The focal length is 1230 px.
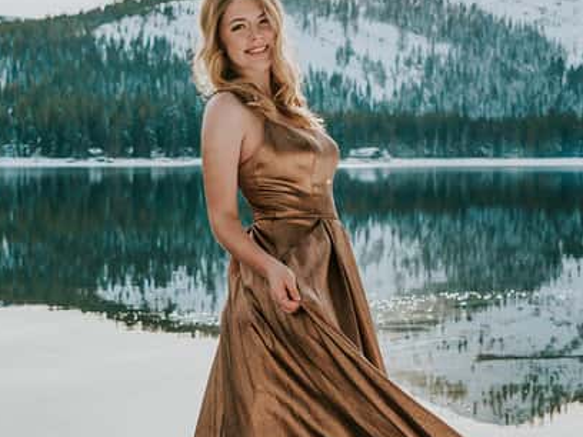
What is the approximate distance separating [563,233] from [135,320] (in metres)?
20.0

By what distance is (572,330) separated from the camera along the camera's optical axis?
56.9ft

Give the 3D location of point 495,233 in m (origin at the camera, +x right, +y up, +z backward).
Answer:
(5.71, -0.44, -35.42)

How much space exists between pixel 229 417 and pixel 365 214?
124 ft

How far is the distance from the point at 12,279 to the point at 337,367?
18823mm

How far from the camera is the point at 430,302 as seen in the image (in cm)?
2024

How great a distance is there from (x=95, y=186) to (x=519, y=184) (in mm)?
25833

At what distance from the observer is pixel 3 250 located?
29014mm

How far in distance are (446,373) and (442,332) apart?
3.25 m

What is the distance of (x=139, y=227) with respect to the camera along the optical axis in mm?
35940

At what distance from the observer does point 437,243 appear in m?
31.6

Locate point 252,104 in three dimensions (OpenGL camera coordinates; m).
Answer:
(-0.17, 0.48, -5.21)

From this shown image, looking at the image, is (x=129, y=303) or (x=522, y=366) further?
(x=129, y=303)

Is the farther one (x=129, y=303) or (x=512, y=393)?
(x=129, y=303)

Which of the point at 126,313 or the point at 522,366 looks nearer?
the point at 522,366

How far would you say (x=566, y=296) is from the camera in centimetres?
2125

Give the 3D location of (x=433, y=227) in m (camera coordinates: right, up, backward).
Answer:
(4.20, -0.29, -37.23)

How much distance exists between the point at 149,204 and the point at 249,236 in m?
44.2

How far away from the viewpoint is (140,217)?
40.6 metres

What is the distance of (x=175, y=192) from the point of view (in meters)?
62.6

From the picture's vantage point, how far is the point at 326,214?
5.46 meters
